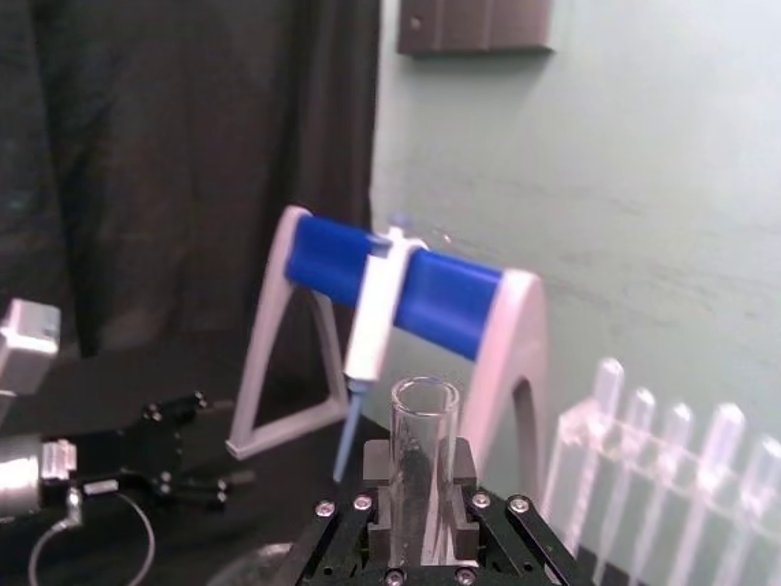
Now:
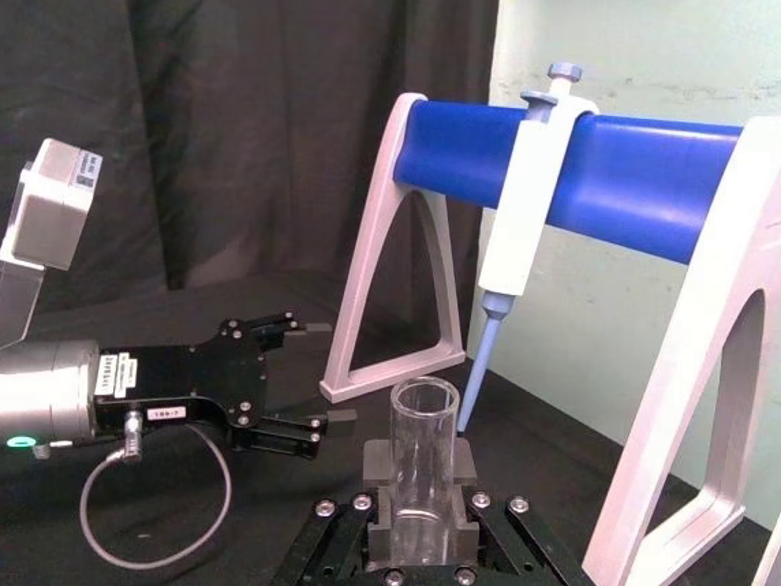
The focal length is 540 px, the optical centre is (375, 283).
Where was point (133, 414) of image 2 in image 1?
[73, 490]
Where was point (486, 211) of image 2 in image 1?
hidden
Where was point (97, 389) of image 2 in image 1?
[43, 473]
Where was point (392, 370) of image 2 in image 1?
[288, 427]
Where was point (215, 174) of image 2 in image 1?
[126, 250]
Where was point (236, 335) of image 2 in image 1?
[156, 417]
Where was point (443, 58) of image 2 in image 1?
[331, 146]
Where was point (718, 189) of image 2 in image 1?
[487, 315]
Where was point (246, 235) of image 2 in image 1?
[156, 303]
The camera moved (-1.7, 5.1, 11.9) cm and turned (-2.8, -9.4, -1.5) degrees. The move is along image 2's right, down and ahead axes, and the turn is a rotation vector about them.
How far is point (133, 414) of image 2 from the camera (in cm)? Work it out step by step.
In image 1: (73, 490)
Lens distortion: small
Corrected for the turn = (73, 490) rotated by (2.8, 9.4, 1.5) degrees = (180, 440)
Disparity in x = 180 - 133 = 47 px
Pixels from centre = 180 - 375 = -195 px
Depth = (focal length * move right - pixels from centre * move ahead) / disparity = (540 * (-1.7) - (-195) * 11.9) / 47 = (-918 - (-2320.5)) / 47 = 1402.5 / 47 = 29.8 cm
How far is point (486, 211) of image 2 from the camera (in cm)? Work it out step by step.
In image 1: hidden, so can't triangulate
Depth ≈ 86.6 cm
